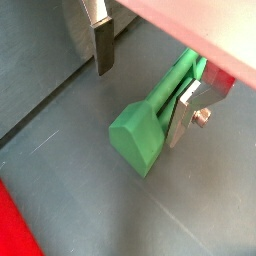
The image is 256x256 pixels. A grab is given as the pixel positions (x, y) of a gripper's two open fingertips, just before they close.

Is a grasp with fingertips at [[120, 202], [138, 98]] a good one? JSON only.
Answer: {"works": true}

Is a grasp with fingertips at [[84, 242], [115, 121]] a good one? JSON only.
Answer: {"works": false, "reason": "slips"}

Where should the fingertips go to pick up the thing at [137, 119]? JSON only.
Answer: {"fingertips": [[105, 118], [169, 180]]}

